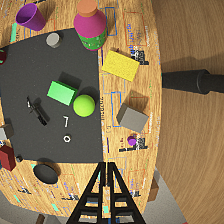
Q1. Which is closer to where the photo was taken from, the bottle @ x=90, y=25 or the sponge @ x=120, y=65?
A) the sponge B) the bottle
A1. B

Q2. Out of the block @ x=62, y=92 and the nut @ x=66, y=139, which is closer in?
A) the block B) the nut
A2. A

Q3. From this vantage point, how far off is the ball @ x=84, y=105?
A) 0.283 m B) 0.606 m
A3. A

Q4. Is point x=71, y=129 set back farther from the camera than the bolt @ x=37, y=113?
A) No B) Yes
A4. B

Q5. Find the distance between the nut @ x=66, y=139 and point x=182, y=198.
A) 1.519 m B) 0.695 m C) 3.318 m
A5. B

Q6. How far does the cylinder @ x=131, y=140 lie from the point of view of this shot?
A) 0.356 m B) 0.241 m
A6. A

